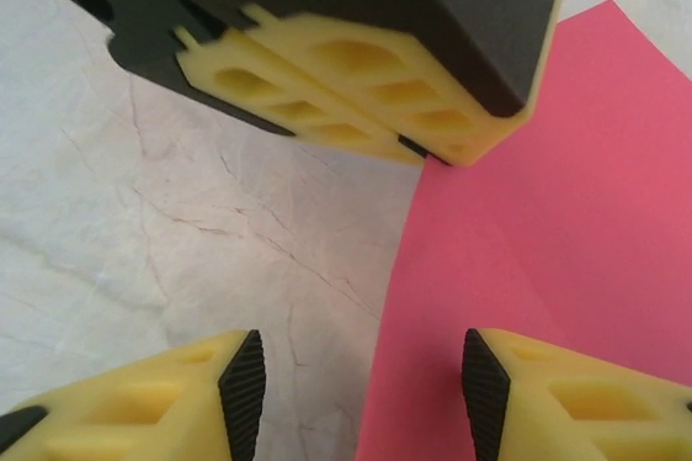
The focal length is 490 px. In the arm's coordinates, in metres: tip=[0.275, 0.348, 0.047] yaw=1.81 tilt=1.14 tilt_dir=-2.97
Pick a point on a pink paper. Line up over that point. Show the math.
Pink paper: pixel (639, 271)
Where the gripper would land: (345, 400)
Offset right in the picture ≈ 0.087 m
Offset up in the picture ≈ 0.035 m
Picture right, in the arm's axes = (cos(yaw), sin(yaw)) = (cos(1.81), sin(1.81)) = (-0.237, 0.972)
Picture up, in the arm's axes = (-sin(yaw), cos(yaw)) = (-0.972, -0.237)
Move = offset right × picture right + offset up × picture up = 0.087 × (-0.237, 0.972) + 0.035 × (-0.972, -0.237) = (-0.055, 0.076) m
Target = tip + move = (0.275, 0.348) + (-0.055, 0.076) = (0.220, 0.424) m
Length of the move = √((-0.055)² + 0.076²) = 0.094 m
Lined up before the move (within 0.02 m)? 0.094 ≥ 0.02, so no
